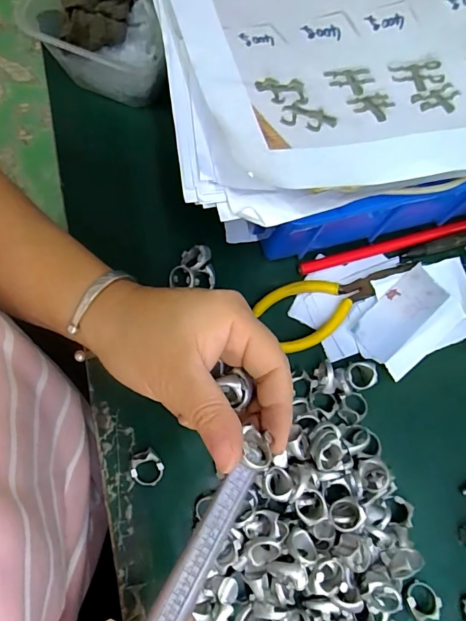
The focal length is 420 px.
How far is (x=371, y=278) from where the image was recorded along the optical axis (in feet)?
1.04

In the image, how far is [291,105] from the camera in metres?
0.23

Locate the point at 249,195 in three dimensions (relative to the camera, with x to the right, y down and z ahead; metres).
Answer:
(0.008, -0.060, 0.229)

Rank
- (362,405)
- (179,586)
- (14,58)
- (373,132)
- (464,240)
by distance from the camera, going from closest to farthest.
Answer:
(179,586)
(373,132)
(362,405)
(464,240)
(14,58)

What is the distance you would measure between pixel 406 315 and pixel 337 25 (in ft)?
0.61

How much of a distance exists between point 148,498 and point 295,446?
10.4 centimetres

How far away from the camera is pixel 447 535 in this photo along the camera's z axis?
0.29m

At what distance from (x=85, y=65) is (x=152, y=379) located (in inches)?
9.96

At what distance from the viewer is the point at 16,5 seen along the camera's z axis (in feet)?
4.38

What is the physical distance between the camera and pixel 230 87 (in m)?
0.22

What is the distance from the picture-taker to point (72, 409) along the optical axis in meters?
0.27

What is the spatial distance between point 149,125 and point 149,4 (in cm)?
7.6

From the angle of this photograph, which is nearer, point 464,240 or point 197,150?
point 197,150

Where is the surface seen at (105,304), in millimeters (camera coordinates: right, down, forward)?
(-64, -2, 206)

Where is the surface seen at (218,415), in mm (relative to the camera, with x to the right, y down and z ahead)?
(-7, 48, 189)

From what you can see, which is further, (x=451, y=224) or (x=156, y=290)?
(x=451, y=224)

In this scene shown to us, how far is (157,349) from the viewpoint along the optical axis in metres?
0.20

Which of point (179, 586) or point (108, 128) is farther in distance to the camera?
point (108, 128)

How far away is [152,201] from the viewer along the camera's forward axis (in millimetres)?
330

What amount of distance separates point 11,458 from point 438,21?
0.33 m

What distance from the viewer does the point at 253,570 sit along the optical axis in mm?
256

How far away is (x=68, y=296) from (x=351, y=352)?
0.653 ft

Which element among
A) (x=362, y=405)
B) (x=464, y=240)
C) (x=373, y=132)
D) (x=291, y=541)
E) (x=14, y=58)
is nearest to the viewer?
(x=373, y=132)
